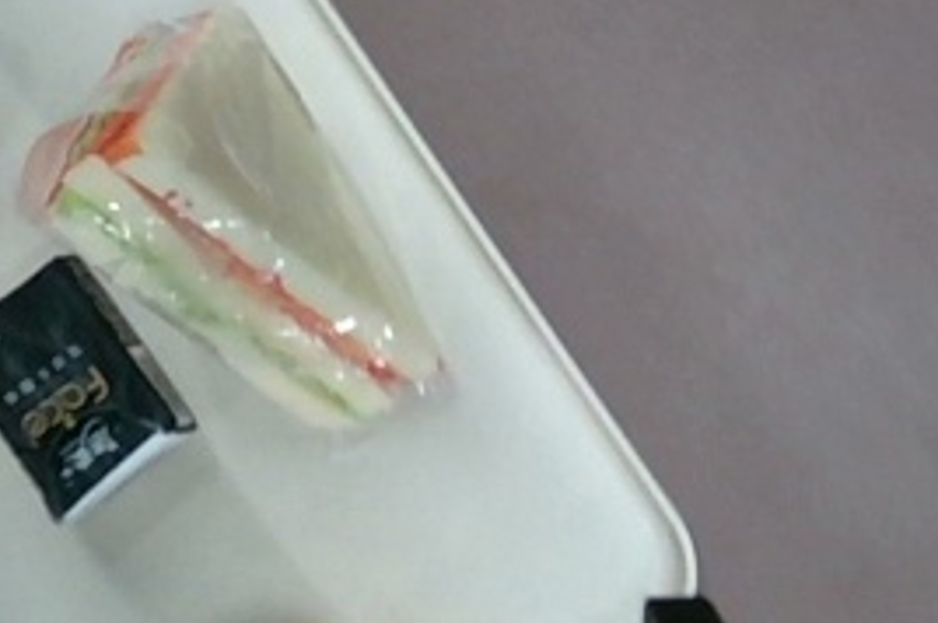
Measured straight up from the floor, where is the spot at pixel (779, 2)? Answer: It's 0 mm up.
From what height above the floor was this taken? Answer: It's 456 mm up.
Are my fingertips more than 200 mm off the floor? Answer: yep
